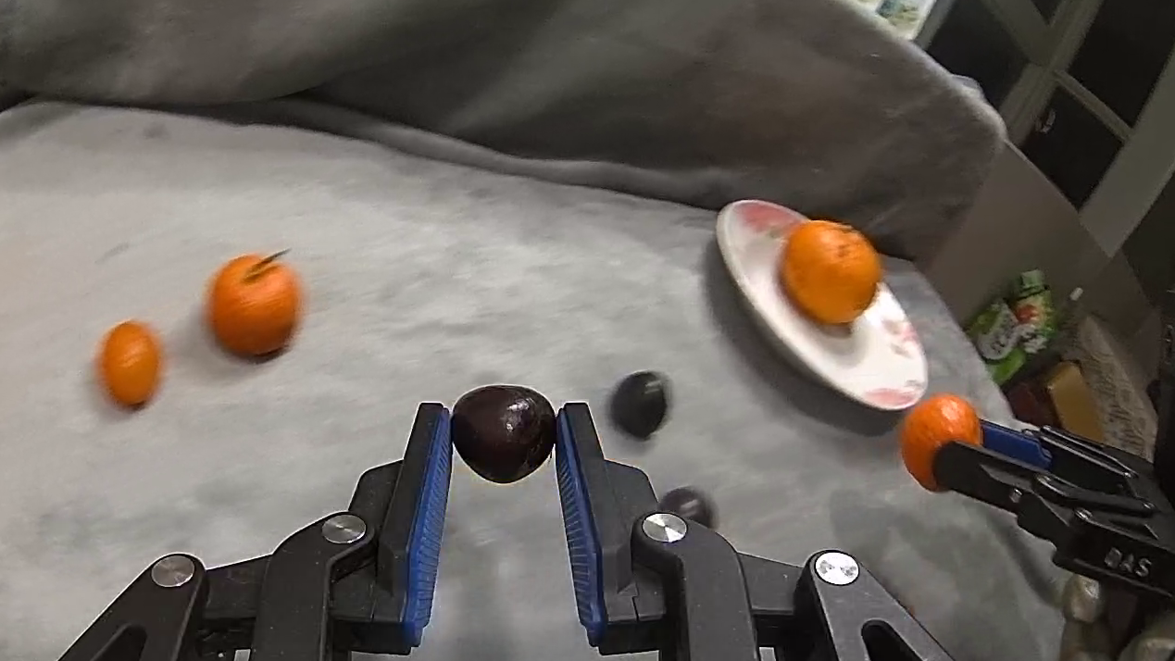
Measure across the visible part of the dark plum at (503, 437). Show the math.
Real size: about 2.2 cm
Endpoints: (503, 384), (503, 483)
Size in the image = 483 - 384 = 99 px
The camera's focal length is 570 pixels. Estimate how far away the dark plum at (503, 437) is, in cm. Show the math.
Distance from the camera = focal length * real size / size in the image = 570 * 2.2 / 99 = 12.7 cm
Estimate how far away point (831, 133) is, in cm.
38.2
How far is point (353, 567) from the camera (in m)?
0.074
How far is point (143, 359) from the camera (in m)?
0.162
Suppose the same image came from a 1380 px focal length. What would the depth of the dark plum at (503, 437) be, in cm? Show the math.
Distance from the camera = focal length * real size / size in the image = 1380 * 2.2 / 99 = 30.7 cm
